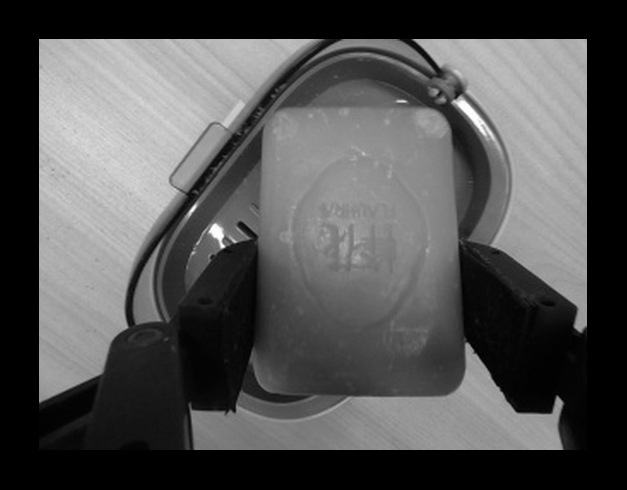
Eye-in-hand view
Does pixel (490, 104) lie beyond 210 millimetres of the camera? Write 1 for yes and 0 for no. 0
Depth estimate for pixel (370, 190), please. The range from the camera to pixel (370, 190) is 88 millimetres.
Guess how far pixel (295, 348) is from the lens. The range from the camera to pixel (295, 348) is 87 millimetres.
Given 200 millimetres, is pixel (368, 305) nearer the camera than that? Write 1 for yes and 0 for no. 1
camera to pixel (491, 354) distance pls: From the lens, pixel (491, 354) is about 79 millimetres away.
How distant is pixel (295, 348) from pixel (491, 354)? Between pixel (491, 354) and pixel (295, 348), the distance is 44 millimetres.
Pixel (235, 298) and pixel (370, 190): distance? The actual distance between pixel (235, 298) and pixel (370, 190) is close to 39 millimetres.
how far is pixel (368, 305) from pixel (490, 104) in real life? Between pixel (490, 104) and pixel (368, 305), the distance is 119 millimetres.
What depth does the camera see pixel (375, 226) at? The distance between the camera and pixel (375, 226) comes out to 87 millimetres.
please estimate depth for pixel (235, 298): Pixel (235, 298) lies at roughly 76 millimetres from the camera.
